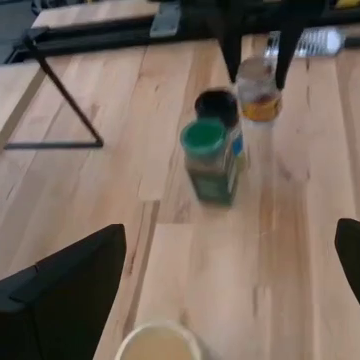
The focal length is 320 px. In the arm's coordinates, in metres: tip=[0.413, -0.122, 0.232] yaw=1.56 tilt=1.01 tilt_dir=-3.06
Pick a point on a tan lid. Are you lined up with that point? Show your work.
Tan lid: at (162, 342)
Spot straight below the gripper: (251, 358)
Gap right in the picture ≈ -0.056 m
Gap up in the picture ≈ -0.006 m (as if seen from straight overhead; perspective puts the point's pixel above the landing spot)
Picture right, in the arm's axes = (cos(yaw), sin(yaw)) = (cos(1.56), sin(1.56)) = (0.011, 1.000)
Picture up, in the arm's axes = (-sin(yaw), cos(yaw)) = (-1.000, 0.011)
Move = gap right × picture right + gap up × picture up = -0.056 × (0.011, 1.000) + (-0.006) × (-1.000, 0.011) = (0.005, -0.056) m
New position = tip + move = (0.413, -0.122) + (0.005, -0.056) = (0.418, -0.178) m
Length of the move = √(0.005² + (-0.056)²) = 0.056 m
Lined up (within 0.02 m)? 0.056 ≥ 0.02, so no
